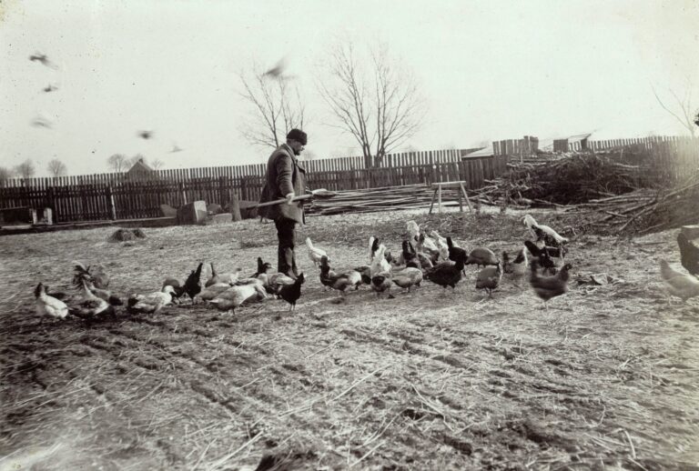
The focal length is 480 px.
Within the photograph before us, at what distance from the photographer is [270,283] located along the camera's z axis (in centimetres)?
585

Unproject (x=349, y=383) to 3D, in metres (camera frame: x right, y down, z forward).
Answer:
(0.00, 0.96, 3.12)

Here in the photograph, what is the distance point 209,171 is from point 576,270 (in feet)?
80.9

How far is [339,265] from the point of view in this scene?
8023mm

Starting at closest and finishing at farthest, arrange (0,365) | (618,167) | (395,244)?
1. (0,365)
2. (395,244)
3. (618,167)

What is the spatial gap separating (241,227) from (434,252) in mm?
8835

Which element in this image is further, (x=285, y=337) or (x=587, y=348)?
(x=285, y=337)

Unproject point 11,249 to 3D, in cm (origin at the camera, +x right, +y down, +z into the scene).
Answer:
(-906, 38, 1286)

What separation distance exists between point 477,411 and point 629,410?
0.78 meters

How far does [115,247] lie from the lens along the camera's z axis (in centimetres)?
1222

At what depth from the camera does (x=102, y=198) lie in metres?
21.1

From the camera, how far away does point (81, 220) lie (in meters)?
21.0

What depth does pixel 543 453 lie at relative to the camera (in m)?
2.21

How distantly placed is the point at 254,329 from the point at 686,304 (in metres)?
3.97

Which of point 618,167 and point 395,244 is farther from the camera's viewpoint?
point 618,167

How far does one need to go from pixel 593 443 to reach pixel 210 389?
7.39 feet

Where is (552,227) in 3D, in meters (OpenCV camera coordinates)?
(3.95, -0.15, 9.32)

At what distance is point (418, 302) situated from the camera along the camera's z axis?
209 inches

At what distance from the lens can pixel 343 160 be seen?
26.9 meters

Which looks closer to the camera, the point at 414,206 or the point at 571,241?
the point at 571,241

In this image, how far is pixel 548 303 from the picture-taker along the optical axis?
15.8ft

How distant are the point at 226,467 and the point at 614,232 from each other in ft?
25.4

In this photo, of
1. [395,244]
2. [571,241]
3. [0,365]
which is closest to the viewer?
[0,365]
